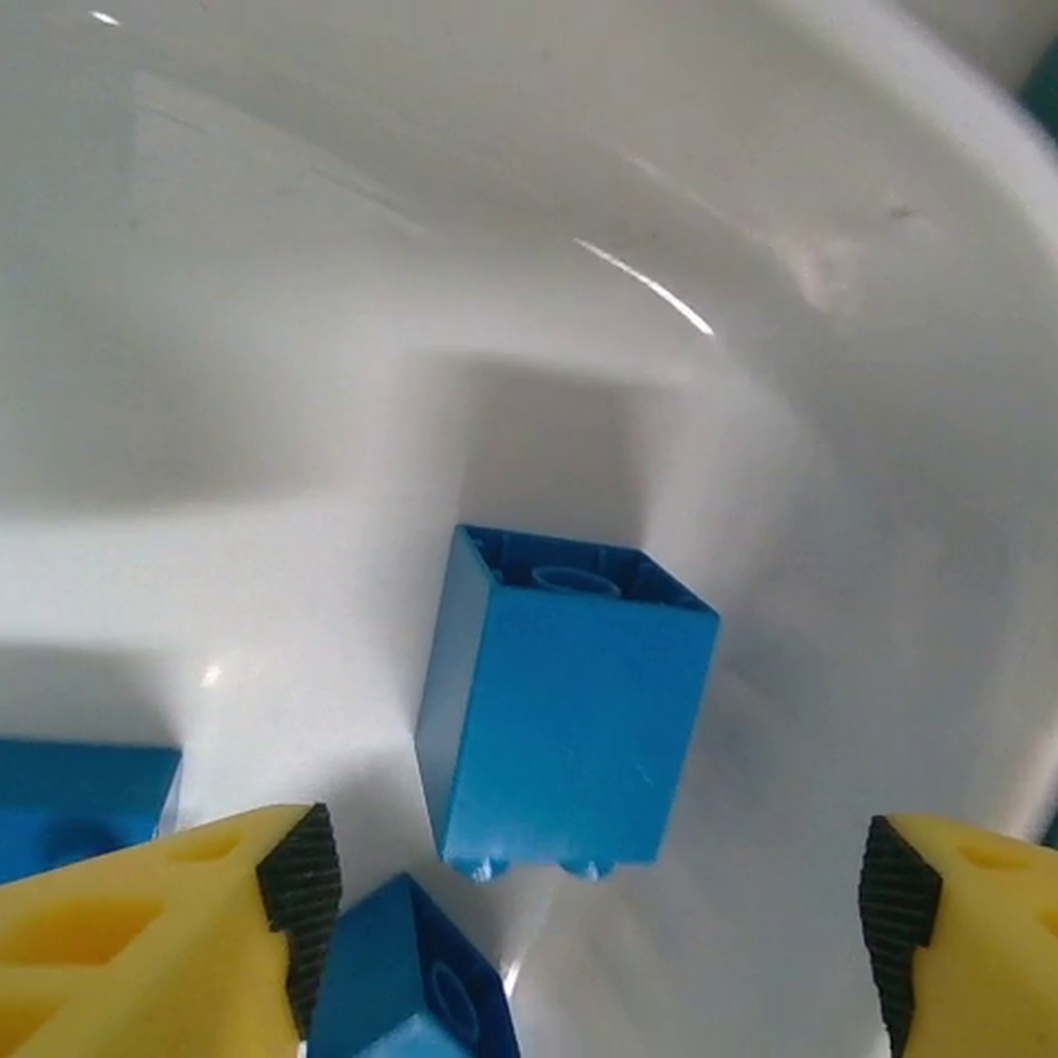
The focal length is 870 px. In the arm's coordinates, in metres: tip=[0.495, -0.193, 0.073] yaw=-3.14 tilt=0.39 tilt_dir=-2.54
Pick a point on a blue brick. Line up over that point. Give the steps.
Blue brick: at (565, 706)
Spot straight below the gripper: (545, 756)
Gap right in the image ≈ 0.002 m
Gap up in the image ≈ 0.007 m
Image right, in the arm's axes = (cos(yaw), sin(yaw)) = (cos(-3.14), sin(-3.14)) = (-1.000, -0.002)
Image up, in the arm's axes = (-sin(yaw), cos(yaw)) = (0.002, -1.000)
Move = gap right × image right + gap up × image up = 0.002 × (-1.000, -0.002) + 0.007 × (0.002, -1.000) = (-0.002, -0.007) m
Goal = tip + move = (0.495, -0.193) + (-0.002, -0.007) = (0.493, -0.200) m
Length of the move = √((-0.002)² + (-0.007)²) = 0.007 m
Already lined up (within 0.02 m)? 0.007 < 0.02, so yes
